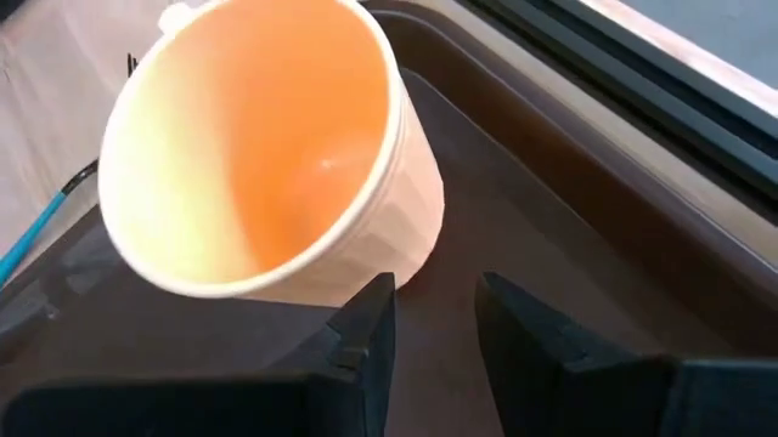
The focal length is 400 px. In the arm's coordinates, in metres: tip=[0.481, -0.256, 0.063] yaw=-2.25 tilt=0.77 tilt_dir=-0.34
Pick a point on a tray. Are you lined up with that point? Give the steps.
Tray: pixel (550, 225)
Going straight down, the gripper lands at: (466, 313)
Error right in the image ≈ 0.037 m
Error up in the image ≈ 0.034 m
Image right, in the arm's axes = (cos(yaw), sin(yaw)) = (cos(-2.25), sin(-2.25)) = (-0.628, -0.778)
Image up, in the arm's axes = (-sin(yaw), cos(yaw)) = (0.778, -0.628)
Move = error right × image right + error up × image up = 0.037 × (-0.628, -0.778) + 0.034 × (0.778, -0.628) = (0.003, -0.050) m
New position = tip + move = (0.481, -0.256) + (0.003, -0.050) = (0.484, -0.306) m
Length of the move = √(0.003² + (-0.050)²) = 0.050 m
Lined up (within 0.02 m)? 0.050 ≥ 0.02, so no
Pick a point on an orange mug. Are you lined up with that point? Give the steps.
Orange mug: pixel (271, 183)
Going straight down, the gripper lands at: (466, 313)
Error right in the image ≈ -0.070 m
Error up in the image ≈ 0.049 m
Image right, in the arm's axes = (cos(yaw), sin(yaw)) = (cos(-2.25), sin(-2.25)) = (-0.628, -0.778)
Image up, in the arm's axes = (-sin(yaw), cos(yaw)) = (0.778, -0.628)
Move = error right × image right + error up × image up = -0.070 × (-0.628, -0.778) + 0.049 × (0.778, -0.628) = (0.082, 0.024) m
New position = tip + move = (0.481, -0.256) + (0.082, 0.024) = (0.563, -0.232) m
Length of the move = √(0.082² + 0.024²) = 0.085 m
Lined up (within 0.02 m)? 0.085 ≥ 0.02, so no
